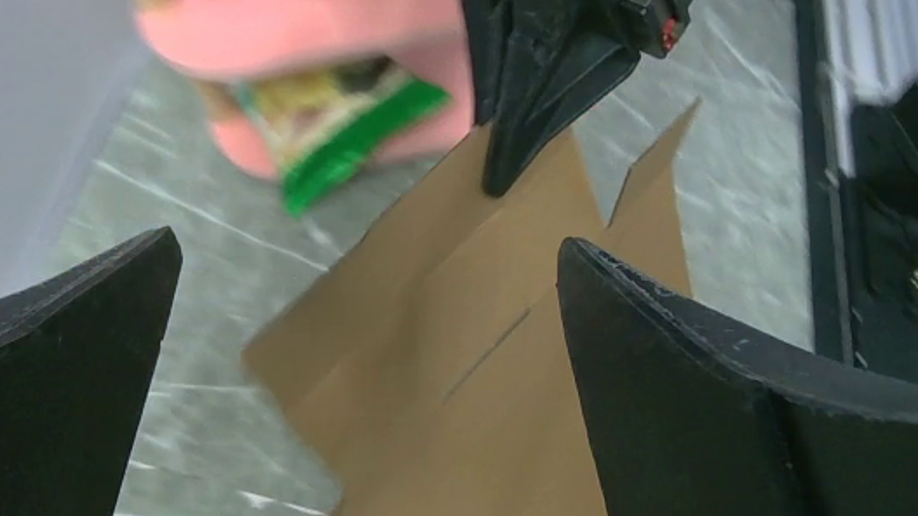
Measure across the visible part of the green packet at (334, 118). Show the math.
Real size ≈ 15.3 cm
Edges: (269, 148), (421, 79)
Size in the image = sqrt((421 - 269)^2 + (148 - 79)^2) = 167 px
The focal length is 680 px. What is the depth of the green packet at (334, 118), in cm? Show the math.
Depth = focal length * real size / size in the image = 680 * 15.3 / 167 = 62.3 cm
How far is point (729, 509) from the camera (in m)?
0.07
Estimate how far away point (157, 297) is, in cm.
13.9
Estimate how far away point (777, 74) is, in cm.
68.6
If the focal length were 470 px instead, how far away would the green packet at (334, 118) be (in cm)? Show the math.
Depth = focal length * real size / size in the image = 470 * 15.3 / 167 = 43.1 cm
